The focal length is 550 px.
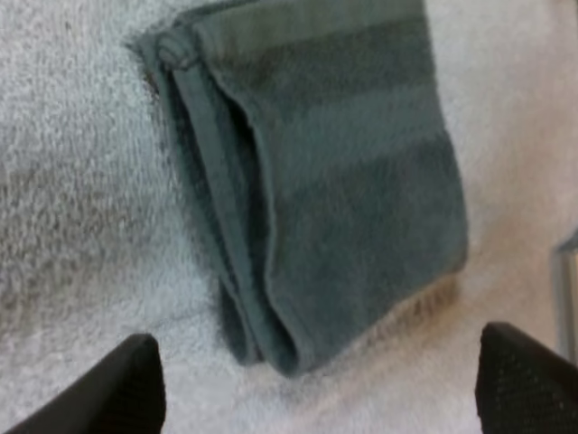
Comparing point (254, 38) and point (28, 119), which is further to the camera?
point (254, 38)

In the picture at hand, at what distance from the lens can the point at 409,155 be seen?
0.857ft

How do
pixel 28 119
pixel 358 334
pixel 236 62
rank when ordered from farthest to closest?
1. pixel 358 334
2. pixel 236 62
3. pixel 28 119

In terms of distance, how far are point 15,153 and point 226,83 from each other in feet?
0.235

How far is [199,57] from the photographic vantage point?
184 millimetres

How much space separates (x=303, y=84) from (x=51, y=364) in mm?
133

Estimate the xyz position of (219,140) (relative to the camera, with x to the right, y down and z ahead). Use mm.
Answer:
(-28, -30, 190)

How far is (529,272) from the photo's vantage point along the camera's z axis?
1.162ft

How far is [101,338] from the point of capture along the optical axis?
6.62 inches

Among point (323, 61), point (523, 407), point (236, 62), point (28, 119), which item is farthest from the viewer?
point (323, 61)

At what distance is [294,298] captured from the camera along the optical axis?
217 mm

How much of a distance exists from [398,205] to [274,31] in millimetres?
100

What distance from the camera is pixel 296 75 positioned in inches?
8.39

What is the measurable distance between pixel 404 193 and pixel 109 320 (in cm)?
14.8

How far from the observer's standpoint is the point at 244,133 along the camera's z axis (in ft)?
0.649

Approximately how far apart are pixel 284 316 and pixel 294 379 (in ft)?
0.094

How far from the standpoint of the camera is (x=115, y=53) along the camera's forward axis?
0.551 ft

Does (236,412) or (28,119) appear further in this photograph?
(236,412)

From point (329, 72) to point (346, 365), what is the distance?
0.410ft

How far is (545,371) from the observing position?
0.078 meters

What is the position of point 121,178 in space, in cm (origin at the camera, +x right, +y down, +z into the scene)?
(-5.5, -1.5, 17.0)

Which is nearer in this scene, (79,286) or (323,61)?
(79,286)

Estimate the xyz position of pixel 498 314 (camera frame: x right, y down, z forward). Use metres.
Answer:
(0.117, 0.052, 0.330)
